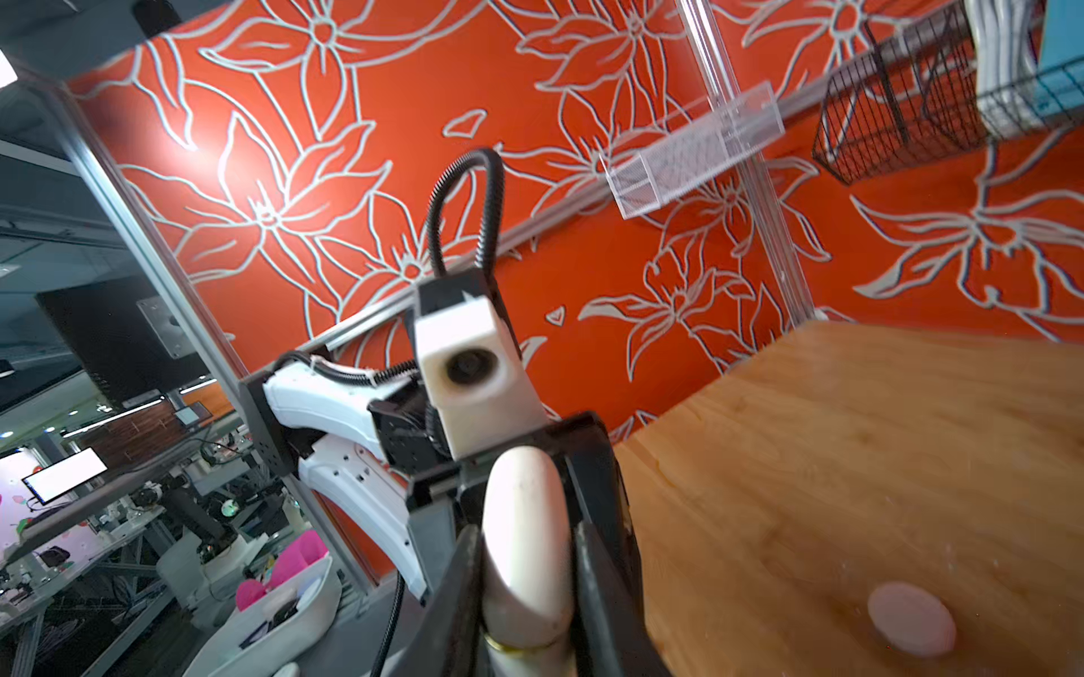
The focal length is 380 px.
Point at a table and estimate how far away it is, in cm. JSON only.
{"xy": [849, 440], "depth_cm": 49.1}
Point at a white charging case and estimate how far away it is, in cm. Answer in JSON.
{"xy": [528, 498], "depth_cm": 8.4}
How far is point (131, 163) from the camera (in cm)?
59.5
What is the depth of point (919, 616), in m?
0.304
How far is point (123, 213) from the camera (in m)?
0.580
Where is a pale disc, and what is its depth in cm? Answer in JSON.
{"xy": [909, 618], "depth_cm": 30.6}
